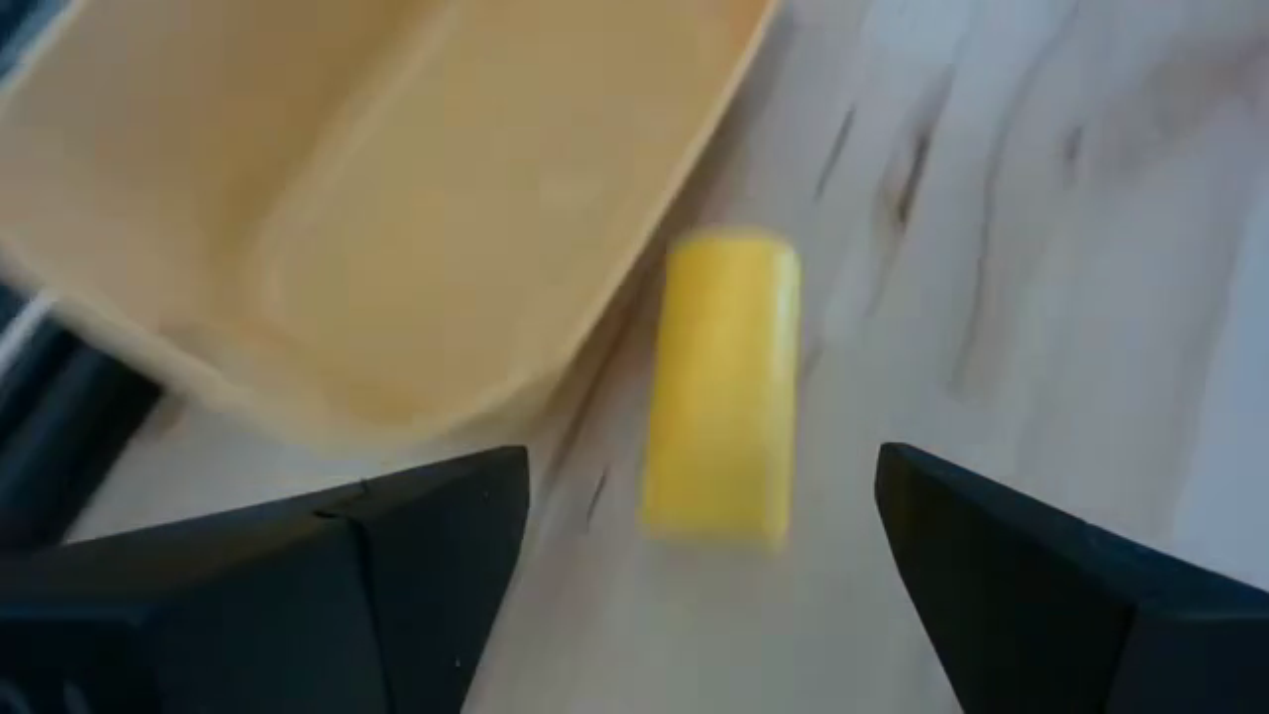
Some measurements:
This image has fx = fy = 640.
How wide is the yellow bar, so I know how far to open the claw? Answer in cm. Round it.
~3 cm.
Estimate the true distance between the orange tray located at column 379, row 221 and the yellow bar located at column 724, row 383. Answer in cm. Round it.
~10 cm.
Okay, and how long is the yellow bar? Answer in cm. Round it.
~6 cm.
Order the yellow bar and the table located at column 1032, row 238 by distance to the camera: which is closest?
The yellow bar.
